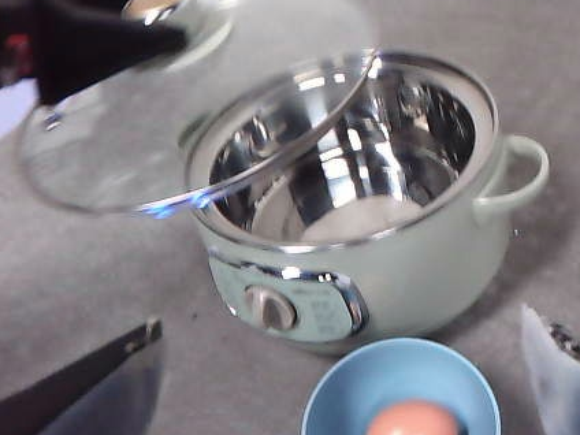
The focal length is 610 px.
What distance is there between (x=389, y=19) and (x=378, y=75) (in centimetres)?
38.8

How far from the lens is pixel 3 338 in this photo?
589 millimetres

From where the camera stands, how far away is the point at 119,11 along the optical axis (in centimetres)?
43.0

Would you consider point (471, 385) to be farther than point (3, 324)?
No

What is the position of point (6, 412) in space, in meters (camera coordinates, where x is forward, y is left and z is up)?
(0.092, 0.040, -0.028)

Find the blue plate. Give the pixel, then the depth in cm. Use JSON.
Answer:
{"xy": [328, 416], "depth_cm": 40.2}

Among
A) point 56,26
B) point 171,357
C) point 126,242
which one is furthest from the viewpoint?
point 126,242

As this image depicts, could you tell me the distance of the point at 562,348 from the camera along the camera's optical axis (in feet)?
0.364

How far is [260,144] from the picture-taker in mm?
504

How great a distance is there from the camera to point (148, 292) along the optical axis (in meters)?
0.583

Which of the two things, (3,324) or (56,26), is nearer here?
(56,26)

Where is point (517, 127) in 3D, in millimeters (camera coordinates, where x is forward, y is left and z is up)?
(608, -231, 91)

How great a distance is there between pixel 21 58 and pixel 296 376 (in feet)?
0.934

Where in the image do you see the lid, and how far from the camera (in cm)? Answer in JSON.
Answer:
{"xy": [136, 125], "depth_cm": 45.2}

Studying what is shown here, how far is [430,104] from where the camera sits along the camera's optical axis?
47.9 cm

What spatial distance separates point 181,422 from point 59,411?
1.326 feet

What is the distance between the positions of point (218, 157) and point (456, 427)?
0.845ft

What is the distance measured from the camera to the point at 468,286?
0.428 m

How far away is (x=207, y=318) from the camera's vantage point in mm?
541
